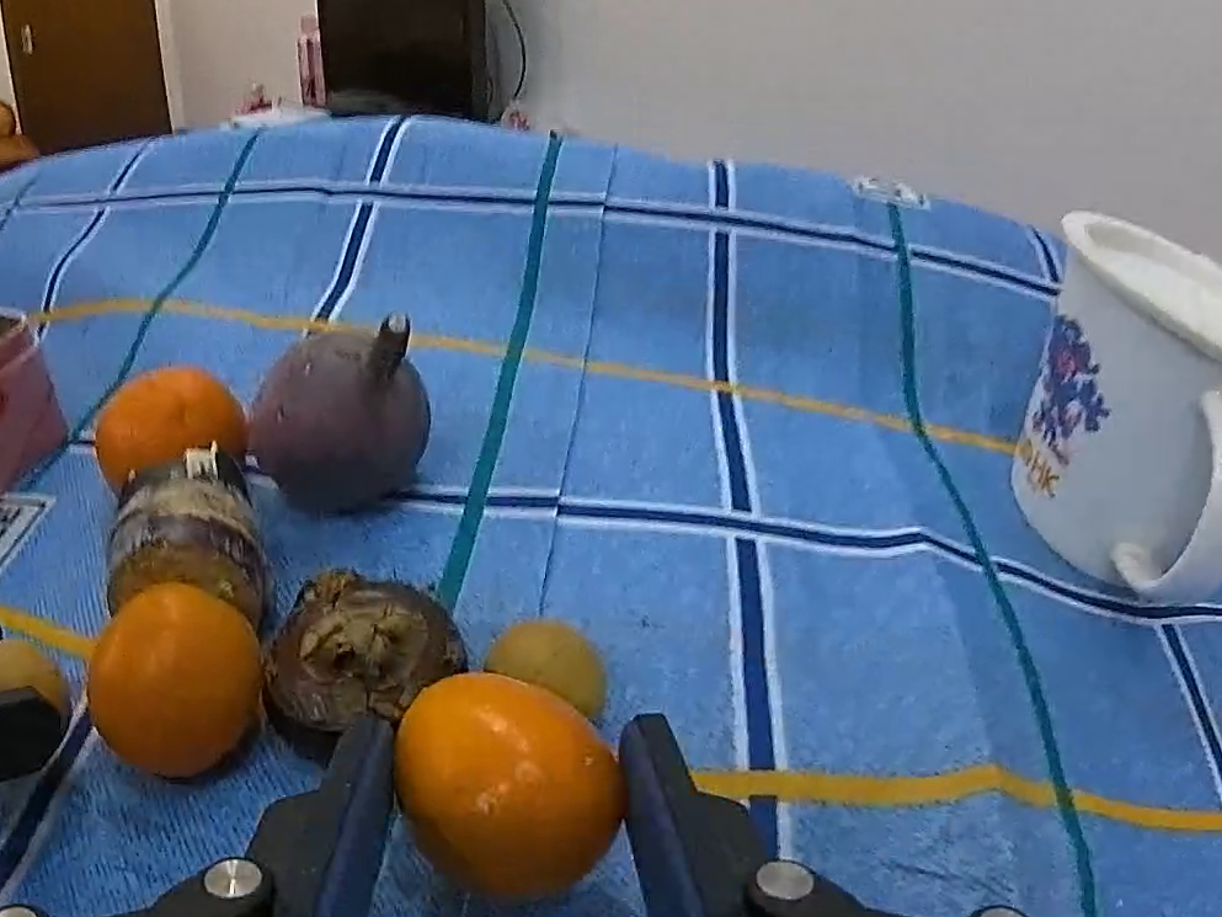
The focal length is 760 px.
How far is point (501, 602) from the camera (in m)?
0.185
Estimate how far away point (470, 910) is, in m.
0.129
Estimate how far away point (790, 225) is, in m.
0.271
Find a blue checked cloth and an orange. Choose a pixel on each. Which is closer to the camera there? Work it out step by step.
Blue checked cloth: at (727, 400), depth ~ 25.3 cm
Orange: at (508, 789), depth ~ 10.6 cm
Depths: 10.6 < 25.3
Closer to the camera: orange
